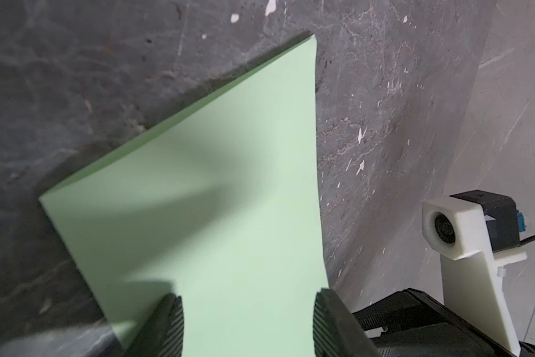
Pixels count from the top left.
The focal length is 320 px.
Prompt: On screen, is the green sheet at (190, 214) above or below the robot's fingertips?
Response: Above.

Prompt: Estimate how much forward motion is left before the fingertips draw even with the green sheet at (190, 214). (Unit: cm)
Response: 1.1 centimeters.

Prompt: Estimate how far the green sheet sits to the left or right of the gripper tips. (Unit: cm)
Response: Left by 1.6 centimeters.

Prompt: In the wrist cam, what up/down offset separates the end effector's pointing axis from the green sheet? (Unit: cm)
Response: Up by 2.6 centimeters.

